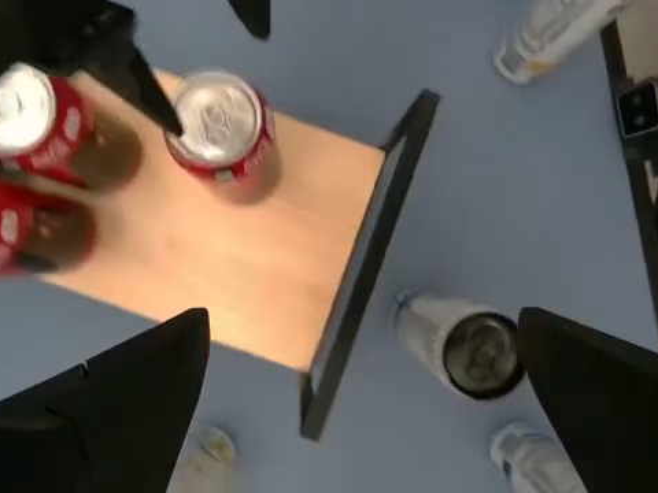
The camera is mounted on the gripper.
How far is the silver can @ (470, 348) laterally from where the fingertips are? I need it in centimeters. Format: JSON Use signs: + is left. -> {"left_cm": -7.9}
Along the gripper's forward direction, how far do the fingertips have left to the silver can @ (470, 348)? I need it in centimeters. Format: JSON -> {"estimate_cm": 13.6}
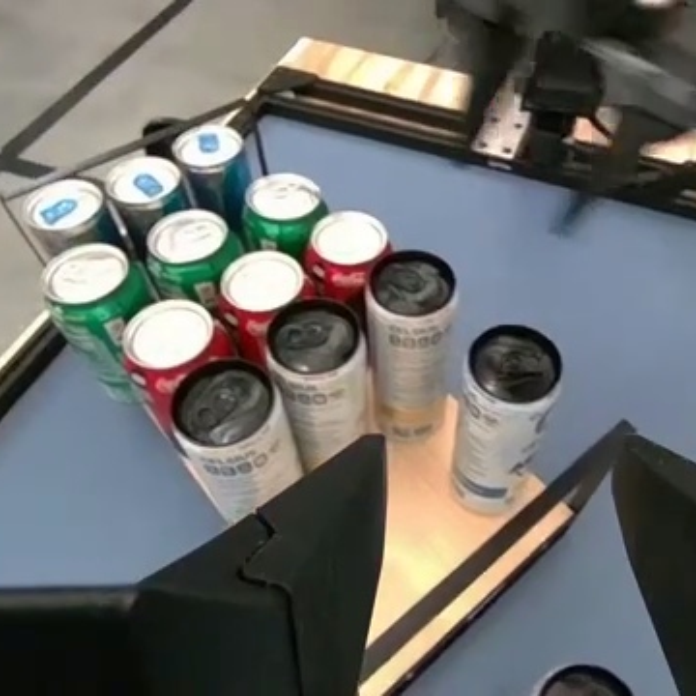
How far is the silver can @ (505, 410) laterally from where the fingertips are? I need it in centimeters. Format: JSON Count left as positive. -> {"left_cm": -2.4}
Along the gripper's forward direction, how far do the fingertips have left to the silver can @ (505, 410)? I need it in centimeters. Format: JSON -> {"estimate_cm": 22.6}
